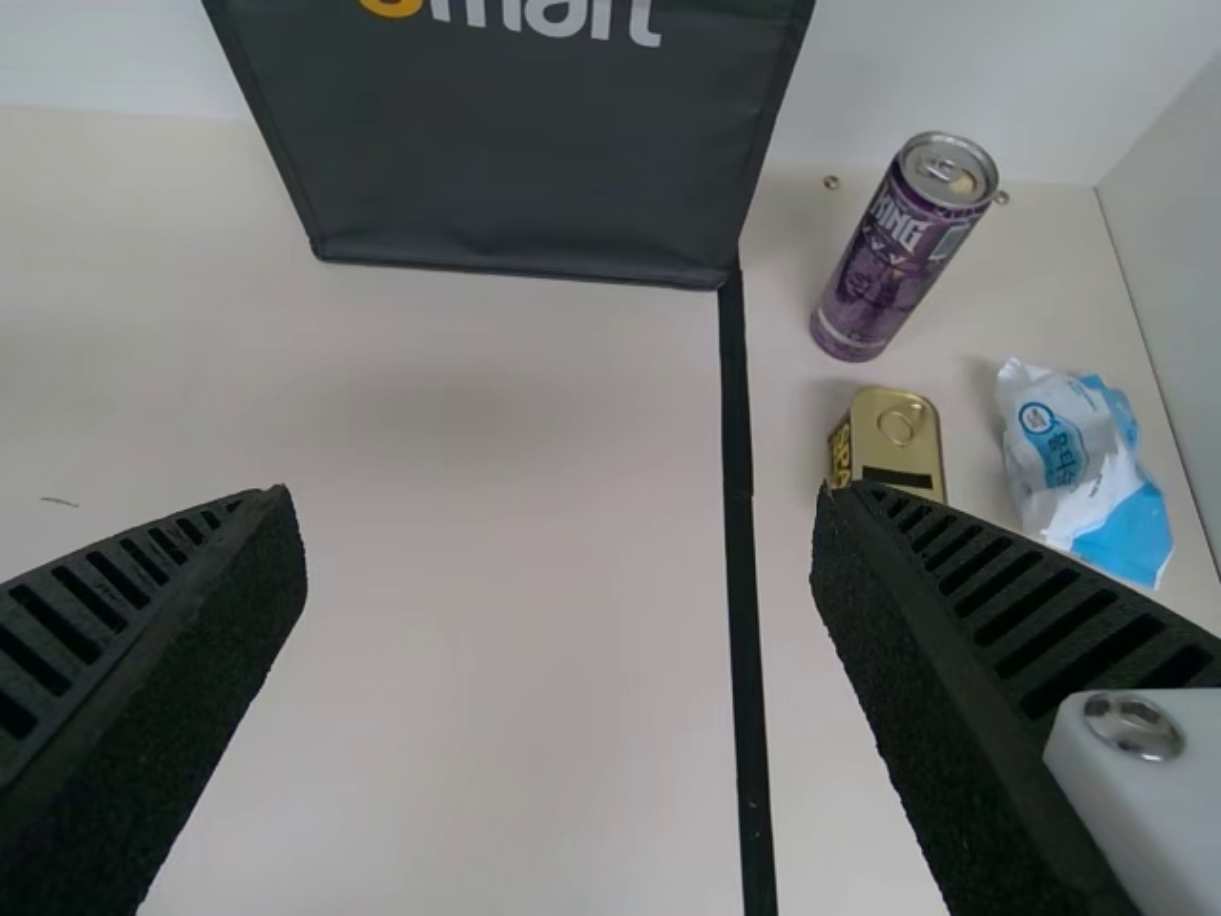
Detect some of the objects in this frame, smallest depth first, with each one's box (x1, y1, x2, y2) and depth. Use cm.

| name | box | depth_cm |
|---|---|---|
| purple soda can | [811, 132, 1000, 363] | 39.3 |
| blue and white packet | [996, 359, 1173, 588] | 42.3 |
| black fabric bin | [204, 0, 813, 288] | 43.2 |
| gold tin can | [828, 385, 946, 504] | 44.9 |

